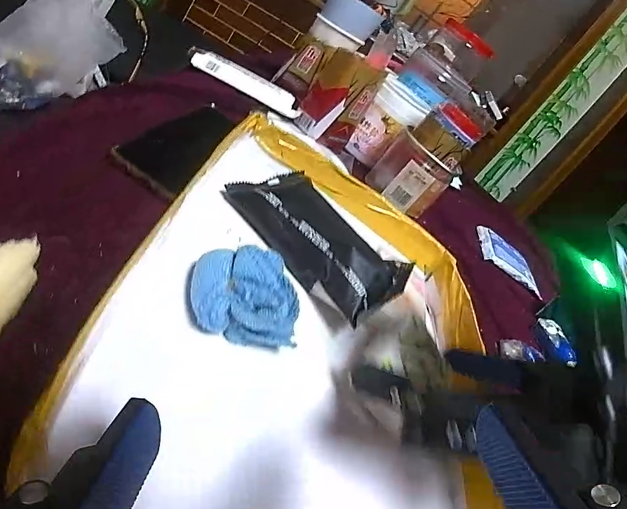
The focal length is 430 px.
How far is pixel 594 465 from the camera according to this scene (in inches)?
4.82

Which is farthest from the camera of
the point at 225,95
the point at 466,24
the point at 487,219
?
the point at 466,24

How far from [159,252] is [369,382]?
131mm

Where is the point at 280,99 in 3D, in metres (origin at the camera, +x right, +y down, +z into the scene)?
(-0.038, -0.179, 0.477)

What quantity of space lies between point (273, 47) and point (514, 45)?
81.4 cm

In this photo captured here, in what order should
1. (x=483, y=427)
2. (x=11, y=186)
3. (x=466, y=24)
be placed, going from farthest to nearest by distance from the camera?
(x=466, y=24) > (x=11, y=186) > (x=483, y=427)

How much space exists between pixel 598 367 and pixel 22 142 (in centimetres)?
32.9

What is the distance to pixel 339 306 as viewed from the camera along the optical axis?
259mm

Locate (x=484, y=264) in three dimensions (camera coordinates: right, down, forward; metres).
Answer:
(0.235, 0.012, 0.559)

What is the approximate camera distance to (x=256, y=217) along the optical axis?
0.280m

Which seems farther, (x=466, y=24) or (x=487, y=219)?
(x=466, y=24)

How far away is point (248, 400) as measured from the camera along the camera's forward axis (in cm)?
19.6

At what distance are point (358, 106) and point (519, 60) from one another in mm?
1144

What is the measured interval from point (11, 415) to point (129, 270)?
0.251 ft

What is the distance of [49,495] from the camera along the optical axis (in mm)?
64

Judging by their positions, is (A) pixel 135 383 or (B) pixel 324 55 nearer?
(A) pixel 135 383

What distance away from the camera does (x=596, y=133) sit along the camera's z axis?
1.208 metres

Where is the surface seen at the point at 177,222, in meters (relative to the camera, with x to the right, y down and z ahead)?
(-0.081, -0.020, 0.247)

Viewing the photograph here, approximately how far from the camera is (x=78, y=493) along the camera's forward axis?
0.067 m

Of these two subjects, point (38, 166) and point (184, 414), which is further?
point (38, 166)

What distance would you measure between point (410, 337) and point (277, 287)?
0.338ft

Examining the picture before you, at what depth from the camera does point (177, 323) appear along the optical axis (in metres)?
0.201

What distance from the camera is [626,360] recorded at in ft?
0.412
